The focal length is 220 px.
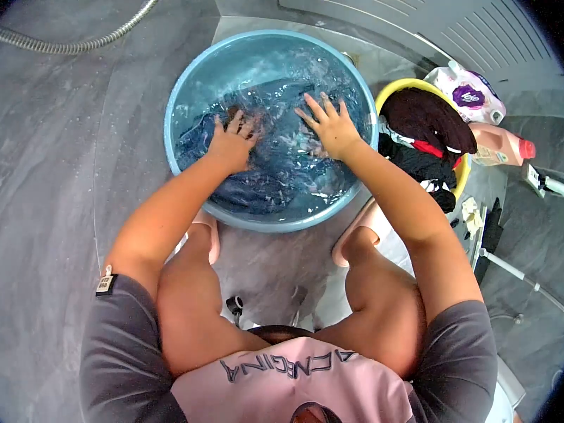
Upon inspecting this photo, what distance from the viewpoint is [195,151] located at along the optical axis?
0.415 metres

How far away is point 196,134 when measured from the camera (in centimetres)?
41.0

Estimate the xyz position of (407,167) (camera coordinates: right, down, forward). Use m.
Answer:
(0.323, -0.114, 0.483)

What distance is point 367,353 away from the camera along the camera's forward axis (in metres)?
0.190

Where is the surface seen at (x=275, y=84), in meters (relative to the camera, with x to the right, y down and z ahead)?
(-0.008, -0.274, 0.410)

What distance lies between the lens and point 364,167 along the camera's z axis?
35.7cm

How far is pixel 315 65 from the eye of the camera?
0.395 metres

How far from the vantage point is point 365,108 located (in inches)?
16.44

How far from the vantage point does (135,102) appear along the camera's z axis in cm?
28.0

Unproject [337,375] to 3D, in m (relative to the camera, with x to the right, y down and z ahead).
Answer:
(0.061, 0.166, 0.172)

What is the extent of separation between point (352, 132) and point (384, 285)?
0.288 metres

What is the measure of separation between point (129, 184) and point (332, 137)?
40.3cm

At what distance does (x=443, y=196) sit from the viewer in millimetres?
462

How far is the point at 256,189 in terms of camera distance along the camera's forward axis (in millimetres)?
444
